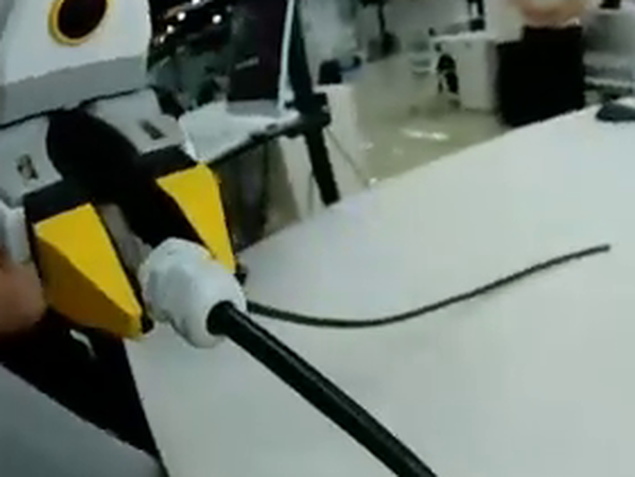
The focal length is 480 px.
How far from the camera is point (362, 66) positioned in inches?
224.33

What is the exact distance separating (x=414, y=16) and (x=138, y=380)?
6025 millimetres

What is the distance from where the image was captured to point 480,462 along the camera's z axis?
252mm

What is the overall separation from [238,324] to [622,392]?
0.277 m

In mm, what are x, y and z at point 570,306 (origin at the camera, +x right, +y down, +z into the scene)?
(209, 53, 355)

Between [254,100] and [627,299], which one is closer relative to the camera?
[627,299]

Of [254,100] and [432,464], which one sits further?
[254,100]

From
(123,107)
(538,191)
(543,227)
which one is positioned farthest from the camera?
(538,191)

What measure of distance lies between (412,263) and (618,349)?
0.240 meters

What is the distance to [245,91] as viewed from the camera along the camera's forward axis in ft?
2.589

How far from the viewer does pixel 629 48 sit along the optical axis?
93.56 inches

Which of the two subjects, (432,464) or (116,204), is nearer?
(116,204)

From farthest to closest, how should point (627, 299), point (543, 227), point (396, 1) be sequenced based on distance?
1. point (396, 1)
2. point (543, 227)
3. point (627, 299)

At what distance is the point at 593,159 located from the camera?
25.60 inches

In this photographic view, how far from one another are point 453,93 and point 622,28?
222.9 centimetres

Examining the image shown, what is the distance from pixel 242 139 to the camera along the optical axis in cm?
62.9

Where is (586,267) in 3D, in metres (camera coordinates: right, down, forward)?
(0.249, 0.021, 0.396)

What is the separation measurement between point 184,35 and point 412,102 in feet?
9.828

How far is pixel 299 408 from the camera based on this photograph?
1.154 feet

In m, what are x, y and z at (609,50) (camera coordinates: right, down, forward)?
(1.688, -1.311, 2.492)

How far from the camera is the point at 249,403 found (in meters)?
0.376

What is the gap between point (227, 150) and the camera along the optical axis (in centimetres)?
62.6
